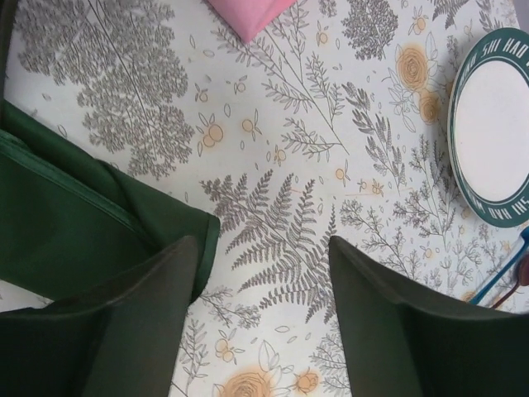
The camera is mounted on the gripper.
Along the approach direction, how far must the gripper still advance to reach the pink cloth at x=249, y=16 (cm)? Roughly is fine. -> 14 cm or so.
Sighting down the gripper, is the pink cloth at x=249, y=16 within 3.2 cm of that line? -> no
